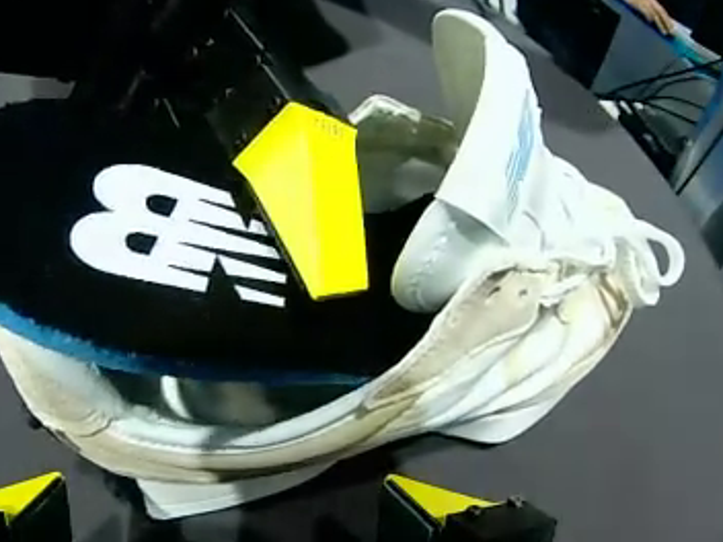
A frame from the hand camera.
**I need the actual distance from the surface at (x=173, y=460) to the surface at (x=358, y=491), not the on-screen one. (in metres) Reply in plain English.**
Around 0.101 m.

**How much farther from the viewer is the surface at (x=358, y=491) than the surface at (x=360, y=235) (metres)? Reply in plain English.**
About 0.076 m.

**The surface at (x=25, y=485) — depth (metres)? Reply in plain English.**
0.070 m, roughly.

